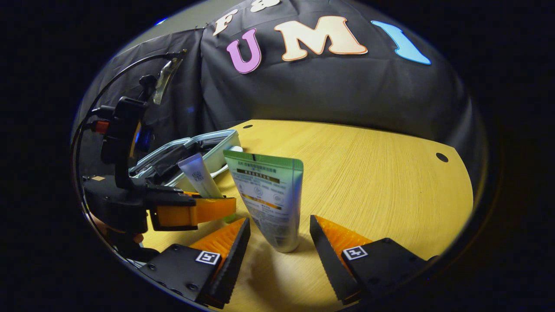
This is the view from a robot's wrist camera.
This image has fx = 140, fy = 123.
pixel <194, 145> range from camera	481 millimetres.
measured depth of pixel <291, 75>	506 millimetres.
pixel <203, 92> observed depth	836 millimetres.
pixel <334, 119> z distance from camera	537 millimetres.
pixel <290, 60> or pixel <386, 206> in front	Pixel <386, 206>.
